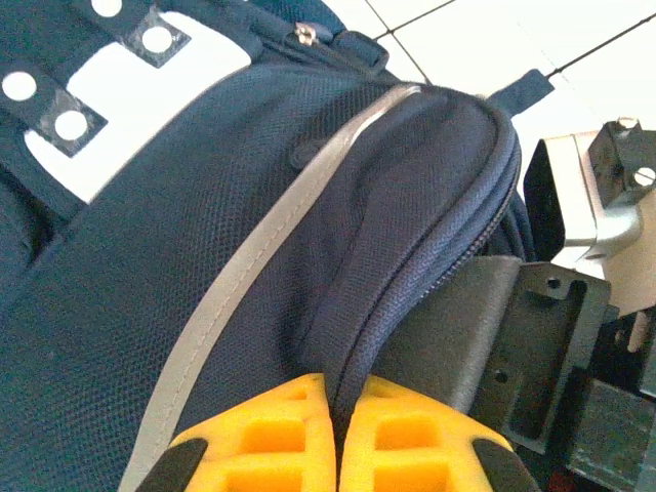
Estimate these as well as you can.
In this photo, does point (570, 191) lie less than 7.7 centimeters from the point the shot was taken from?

No

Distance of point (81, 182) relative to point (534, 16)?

About 37.3 centimeters

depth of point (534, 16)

About 34.4 centimeters

